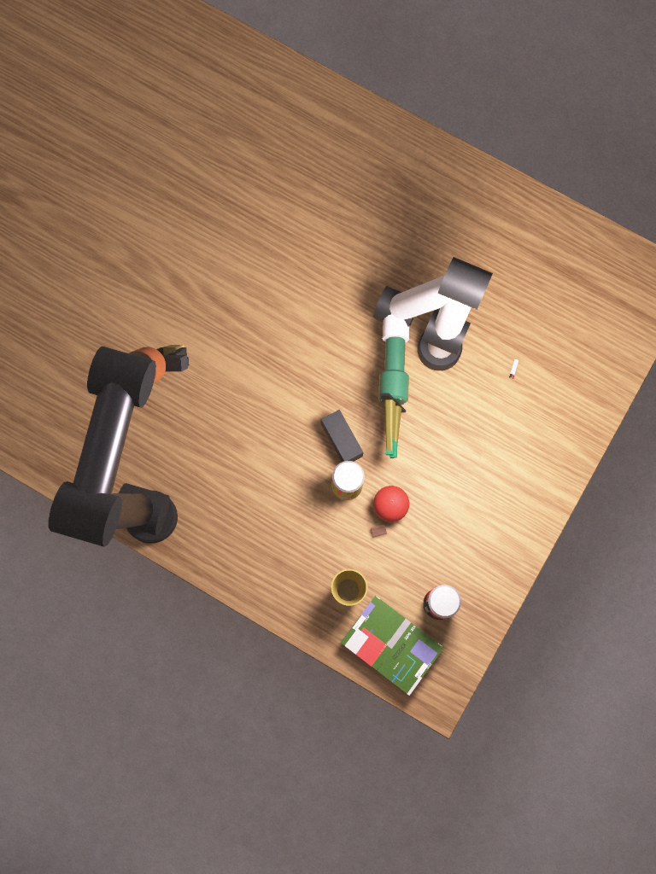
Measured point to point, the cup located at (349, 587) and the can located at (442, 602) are 22 centimetres apart.
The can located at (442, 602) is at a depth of 212 centimetres.
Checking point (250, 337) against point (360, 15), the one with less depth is point (250, 337).
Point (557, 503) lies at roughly 229 centimetres from the camera.
